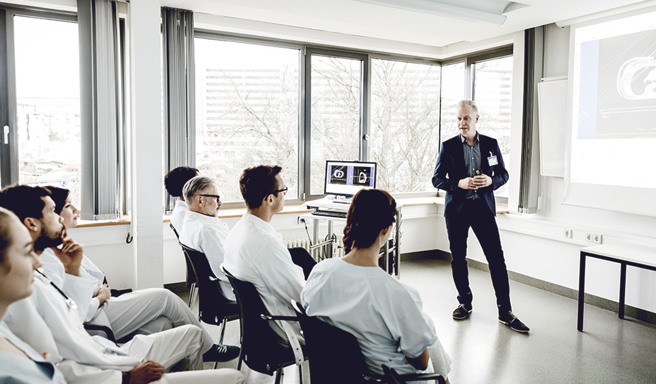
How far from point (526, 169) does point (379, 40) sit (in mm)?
2208

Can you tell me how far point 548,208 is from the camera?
4480mm

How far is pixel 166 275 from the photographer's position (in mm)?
4262

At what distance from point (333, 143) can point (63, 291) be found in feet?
12.2

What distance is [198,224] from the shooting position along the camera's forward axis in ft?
9.25

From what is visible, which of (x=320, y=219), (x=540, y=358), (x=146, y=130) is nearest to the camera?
(x=540, y=358)

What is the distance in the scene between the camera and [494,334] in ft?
11.2

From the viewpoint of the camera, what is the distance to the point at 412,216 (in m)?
5.45

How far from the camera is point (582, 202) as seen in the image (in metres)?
4.03

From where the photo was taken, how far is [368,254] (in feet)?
5.41

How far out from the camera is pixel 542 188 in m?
4.51

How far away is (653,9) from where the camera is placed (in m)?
3.43

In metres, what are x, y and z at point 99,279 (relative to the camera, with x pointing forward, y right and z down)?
(2.48, -1.25, 0.48)

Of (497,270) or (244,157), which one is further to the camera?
(244,157)

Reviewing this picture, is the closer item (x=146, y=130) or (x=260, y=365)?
(x=260, y=365)

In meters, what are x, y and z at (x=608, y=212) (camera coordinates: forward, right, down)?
(3.95, 2.44, 0.18)

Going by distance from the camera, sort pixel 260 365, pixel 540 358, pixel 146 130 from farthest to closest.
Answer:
pixel 146 130, pixel 540 358, pixel 260 365

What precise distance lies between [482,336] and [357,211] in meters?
2.21

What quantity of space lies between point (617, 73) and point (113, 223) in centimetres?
437

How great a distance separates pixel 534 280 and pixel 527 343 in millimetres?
1508

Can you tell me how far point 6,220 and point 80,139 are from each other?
3362 millimetres

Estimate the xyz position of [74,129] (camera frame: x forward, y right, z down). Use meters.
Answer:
(4.06, -2.26, -0.55)

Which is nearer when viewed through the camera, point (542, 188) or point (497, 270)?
point (497, 270)
